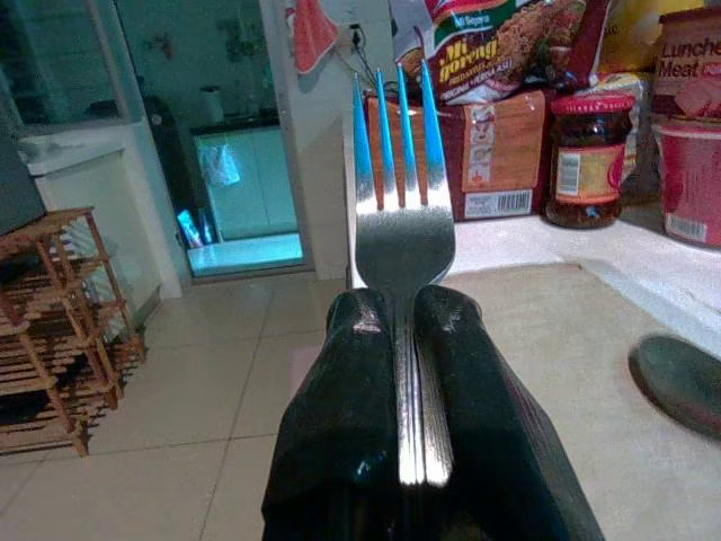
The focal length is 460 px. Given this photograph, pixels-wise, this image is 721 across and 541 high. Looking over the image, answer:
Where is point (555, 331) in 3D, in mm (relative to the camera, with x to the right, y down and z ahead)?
(106, 35, 255)

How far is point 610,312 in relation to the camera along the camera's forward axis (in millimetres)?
268

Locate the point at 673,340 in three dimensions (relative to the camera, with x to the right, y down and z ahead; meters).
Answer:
(0.150, 0.035, 0.222)

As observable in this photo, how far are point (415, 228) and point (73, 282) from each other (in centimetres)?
145.3

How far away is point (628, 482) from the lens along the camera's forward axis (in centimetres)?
16.5

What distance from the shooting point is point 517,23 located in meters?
0.375

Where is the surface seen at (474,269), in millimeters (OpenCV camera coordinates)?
(82, 1, 345)

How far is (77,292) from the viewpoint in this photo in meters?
1.317

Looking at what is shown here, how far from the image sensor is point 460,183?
431 millimetres

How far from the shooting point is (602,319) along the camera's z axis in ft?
0.860

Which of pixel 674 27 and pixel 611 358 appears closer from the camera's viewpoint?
pixel 611 358

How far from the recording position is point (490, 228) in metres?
0.429

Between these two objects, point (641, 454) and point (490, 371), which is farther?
point (641, 454)

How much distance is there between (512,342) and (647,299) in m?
0.099

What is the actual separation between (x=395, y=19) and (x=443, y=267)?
0.360 m

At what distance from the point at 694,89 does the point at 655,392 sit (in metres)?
0.276

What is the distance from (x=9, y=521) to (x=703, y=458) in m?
1.465

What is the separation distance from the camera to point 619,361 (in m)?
0.225

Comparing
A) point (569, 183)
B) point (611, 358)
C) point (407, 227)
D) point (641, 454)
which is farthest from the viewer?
point (569, 183)

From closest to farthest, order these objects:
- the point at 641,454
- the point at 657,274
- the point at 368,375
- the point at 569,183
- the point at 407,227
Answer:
the point at 368,375 → the point at 407,227 → the point at 641,454 → the point at 657,274 → the point at 569,183

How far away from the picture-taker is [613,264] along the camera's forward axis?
1.093ft

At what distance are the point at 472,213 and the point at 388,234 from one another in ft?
1.121

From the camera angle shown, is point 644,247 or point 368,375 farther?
point 644,247
